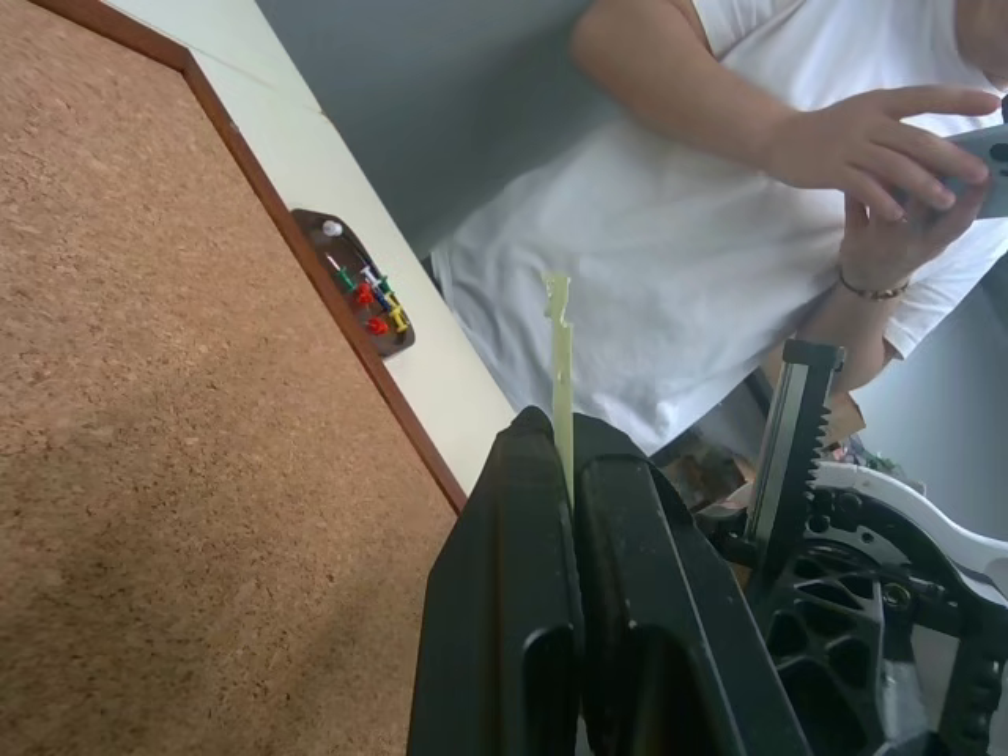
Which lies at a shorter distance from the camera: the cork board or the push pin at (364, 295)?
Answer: the cork board
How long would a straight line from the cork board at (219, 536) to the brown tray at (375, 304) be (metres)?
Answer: The distance is about 0.216 metres.
